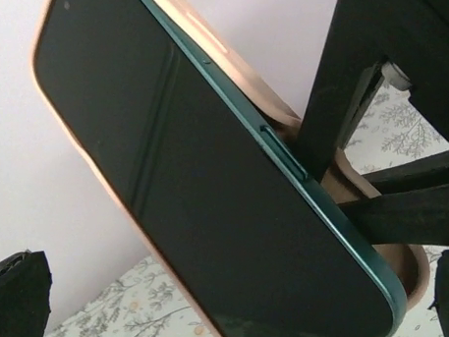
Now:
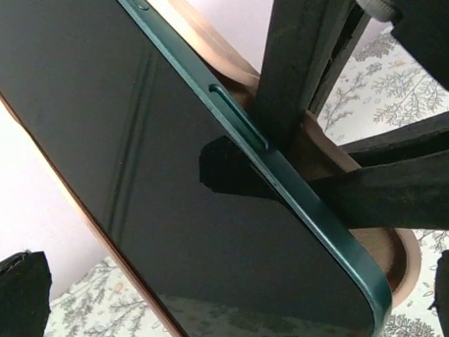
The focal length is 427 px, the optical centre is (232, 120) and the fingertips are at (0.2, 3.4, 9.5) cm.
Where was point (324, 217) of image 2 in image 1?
[350, 232]
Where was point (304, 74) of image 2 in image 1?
[339, 122]
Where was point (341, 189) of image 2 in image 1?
[365, 211]
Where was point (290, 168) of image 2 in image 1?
[323, 193]
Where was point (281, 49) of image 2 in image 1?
[322, 103]
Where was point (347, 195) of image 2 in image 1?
[370, 216]
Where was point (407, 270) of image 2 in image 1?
[419, 280]
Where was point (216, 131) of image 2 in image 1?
[264, 160]
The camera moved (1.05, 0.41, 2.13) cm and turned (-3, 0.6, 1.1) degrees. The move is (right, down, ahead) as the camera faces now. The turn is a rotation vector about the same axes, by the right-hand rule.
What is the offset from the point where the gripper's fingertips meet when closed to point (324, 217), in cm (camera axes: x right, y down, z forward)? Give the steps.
Same point in image 1: (350, 232)
Lens distortion: small
Corrected for the turn = (350, 232) rotated by (3, -0.6, -1.1) degrees = (346, 206)
Disparity in x = 346 − 324 = 22 px
Pixels from centre = 346 − 232 = 114 px
Depth = (focal length × move right − pixels from centre × move ahead) / disparity = (427 × 1.05 − 114 × 2.13) / 22 = (448.35 − 242.82) / 22 = 205.53 / 22 = 9.3 cm
Right of the camera = (x − centre x) × depth / focal length = (324 − 232) × 9.3 / 427 = 2.0 cm
Down from the camera = (y − centre y) × depth / focal length = (217 − 120) × 9.3 / 427 = 2.1 cm
From the fingertips = (right, down, depth) − fingertips = (2.0, 2.1, 9.3) − (0.2, 3.4, 9.5) = (1.8, -1.3, -0.2) cm
Is that point where the fingertips would close? maybe
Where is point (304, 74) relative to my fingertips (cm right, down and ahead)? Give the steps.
Same point in image 1: (339, 122)
Lens distortion: small
Corrected for the turn = (339, 122) rotated by (3, -0.6, -1.1) degrees = (334, 98)
Disparity in x = 334 − 304 = 30 px
Pixels from centre = 334 − 232 = 102 px
Depth = (focal length × move right − pixels from centre × move ahead) / disparity = (427 × 1.05 − 102 × 2.13) / 30 = (448.35 − 217.26) / 30 = 231.09 / 30 = 7.7 cm
Right of the camera = (x − centre x) × depth / focal length = (304 − 232) × 7.7 / 427 = 1.3 cm
Down from the camera = (y − centre y) × depth / focal length = (74 − 120) × 7.7 / 427 = -0.8 cm
From the fingertips = (right, down, depth) − fingertips = (1.3, -0.8, 7.7) − (0.2, 3.4, 9.5) = (1.1, -4.2, -1.8) cm
Is that point where the fingertips would close? no
